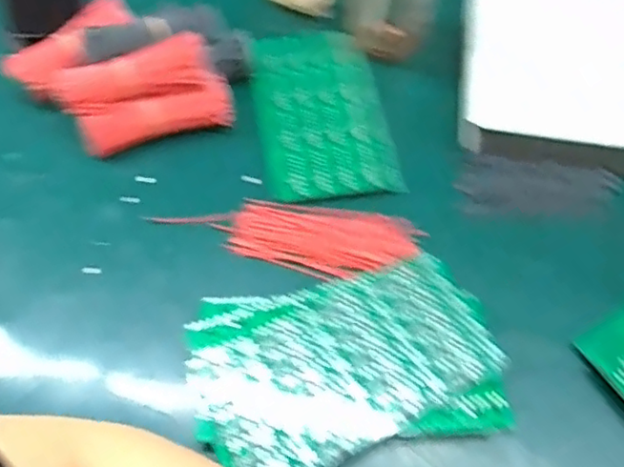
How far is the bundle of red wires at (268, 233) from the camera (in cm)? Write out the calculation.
Edges: (146, 219), (420, 249)
Real size ≈ 21.4 cm
Apparent size = sqrt((420 - 146)^2 + (249 - 219)^2) = 276 px
Focal length ≈ 630 px
Distance = focal length * real size / apparent size = 630 * 21.4 / 276 = 48.8 cm
